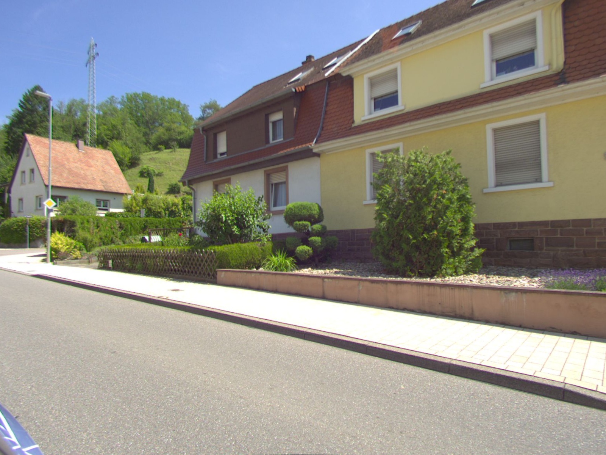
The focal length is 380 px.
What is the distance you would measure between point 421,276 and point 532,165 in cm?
408

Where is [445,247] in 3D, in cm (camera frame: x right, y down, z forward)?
(290, 38, 772)

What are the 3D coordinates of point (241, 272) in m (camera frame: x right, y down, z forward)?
(-1.49, 1.07, 9.21)

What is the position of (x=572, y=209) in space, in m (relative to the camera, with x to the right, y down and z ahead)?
(5.96, -0.39, 8.42)

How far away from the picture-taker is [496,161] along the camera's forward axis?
9.63 meters

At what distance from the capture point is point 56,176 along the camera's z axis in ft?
124

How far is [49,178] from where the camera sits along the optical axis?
1450 inches

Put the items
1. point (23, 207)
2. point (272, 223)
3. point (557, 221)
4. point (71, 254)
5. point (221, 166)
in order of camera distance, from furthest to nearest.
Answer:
point (23, 207)
point (71, 254)
point (221, 166)
point (272, 223)
point (557, 221)

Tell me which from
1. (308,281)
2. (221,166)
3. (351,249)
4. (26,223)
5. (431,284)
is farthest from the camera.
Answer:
(26,223)

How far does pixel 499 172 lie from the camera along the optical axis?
956 cm

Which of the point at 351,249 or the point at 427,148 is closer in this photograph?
the point at 427,148

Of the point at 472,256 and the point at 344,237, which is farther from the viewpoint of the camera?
the point at 344,237

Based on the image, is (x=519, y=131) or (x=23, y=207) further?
(x=23, y=207)

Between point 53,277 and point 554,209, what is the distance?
14464 mm

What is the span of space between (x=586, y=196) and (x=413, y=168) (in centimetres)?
373

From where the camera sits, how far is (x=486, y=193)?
9.59 metres

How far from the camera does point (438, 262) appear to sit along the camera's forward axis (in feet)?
25.9

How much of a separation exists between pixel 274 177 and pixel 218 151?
4093mm

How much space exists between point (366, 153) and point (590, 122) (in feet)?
18.5

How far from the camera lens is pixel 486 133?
9676 millimetres

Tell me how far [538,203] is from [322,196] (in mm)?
6499

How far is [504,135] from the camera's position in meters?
9.48

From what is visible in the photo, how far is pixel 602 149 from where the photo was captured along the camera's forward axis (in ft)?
26.5
